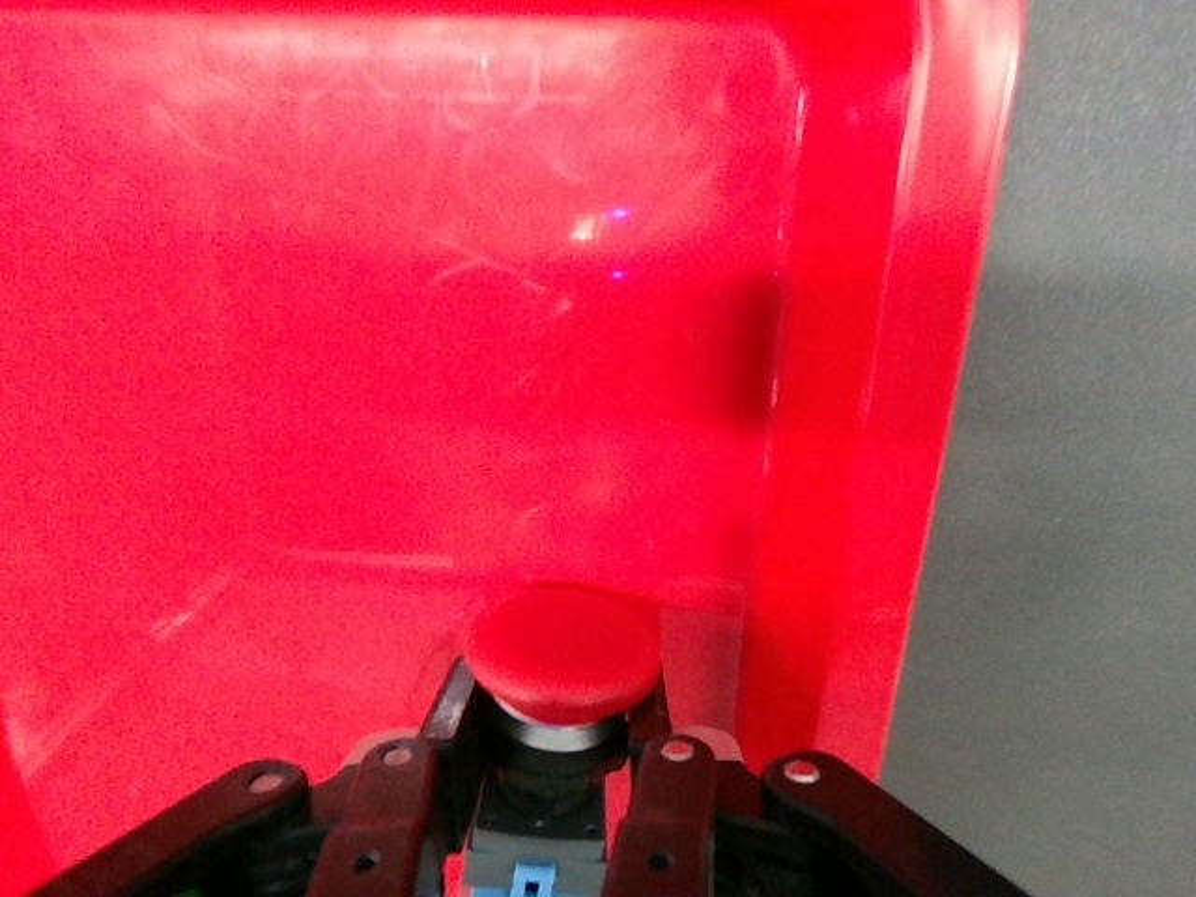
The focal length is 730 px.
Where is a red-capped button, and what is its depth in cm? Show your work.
Location: (561, 651)
Edge pixels: (464, 654), (660, 662)
Size in pixels = √((660 − 464)² + (662 − 654)²) = 196 px
Actual size ≈ 3.8 cm
Distance from the camera = focal length × actual size ÷ size in pixels = 730 × 3.8 ÷ 196 = 14.2 cm
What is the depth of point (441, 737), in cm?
12.7
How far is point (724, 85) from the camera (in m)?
0.126
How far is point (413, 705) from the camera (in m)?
0.181
